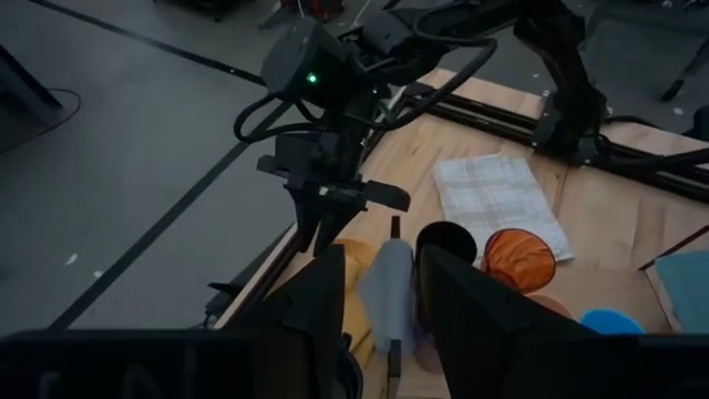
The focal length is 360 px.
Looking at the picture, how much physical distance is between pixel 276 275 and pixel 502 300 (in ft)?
1.942

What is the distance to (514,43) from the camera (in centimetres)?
257.8

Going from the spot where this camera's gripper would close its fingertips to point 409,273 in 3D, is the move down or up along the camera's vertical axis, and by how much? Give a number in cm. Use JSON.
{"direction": "down", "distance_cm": 6.7}

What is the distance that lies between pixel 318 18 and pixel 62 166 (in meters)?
2.010

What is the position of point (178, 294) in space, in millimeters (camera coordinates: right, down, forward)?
(-760, 389, 1524)

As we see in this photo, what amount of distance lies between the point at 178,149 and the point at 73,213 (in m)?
0.613

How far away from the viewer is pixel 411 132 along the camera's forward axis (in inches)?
32.91

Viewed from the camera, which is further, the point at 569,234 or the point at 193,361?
the point at 569,234

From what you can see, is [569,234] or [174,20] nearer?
[569,234]

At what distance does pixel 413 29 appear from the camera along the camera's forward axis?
363mm

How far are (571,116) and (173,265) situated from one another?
1612 mm

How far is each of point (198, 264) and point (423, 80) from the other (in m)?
1.261

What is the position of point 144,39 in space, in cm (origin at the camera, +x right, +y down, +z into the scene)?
(-170.4, -131.3, 285.0)

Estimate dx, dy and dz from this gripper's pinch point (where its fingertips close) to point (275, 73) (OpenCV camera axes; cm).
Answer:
(-8.8, -14.2, 23.1)

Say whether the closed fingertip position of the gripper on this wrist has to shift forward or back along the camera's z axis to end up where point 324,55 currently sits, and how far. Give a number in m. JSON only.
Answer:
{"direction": "forward", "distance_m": 0.226}

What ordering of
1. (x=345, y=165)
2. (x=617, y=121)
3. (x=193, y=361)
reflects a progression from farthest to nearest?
(x=617, y=121) > (x=345, y=165) > (x=193, y=361)

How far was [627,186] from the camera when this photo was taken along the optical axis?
2.351ft

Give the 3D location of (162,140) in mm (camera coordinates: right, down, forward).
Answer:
(-1165, -376, 2135)

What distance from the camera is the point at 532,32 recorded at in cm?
46.7

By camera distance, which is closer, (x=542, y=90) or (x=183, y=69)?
(x=542, y=90)

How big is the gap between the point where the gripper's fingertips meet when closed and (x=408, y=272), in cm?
33.9

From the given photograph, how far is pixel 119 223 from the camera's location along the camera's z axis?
177.4 cm

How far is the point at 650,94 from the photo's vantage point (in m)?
2.119

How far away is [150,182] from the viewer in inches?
76.05

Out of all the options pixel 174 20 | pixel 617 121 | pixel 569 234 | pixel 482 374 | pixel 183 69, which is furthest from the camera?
pixel 174 20

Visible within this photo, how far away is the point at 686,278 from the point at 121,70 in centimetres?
322.8

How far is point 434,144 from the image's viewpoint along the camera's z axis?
2.659 ft
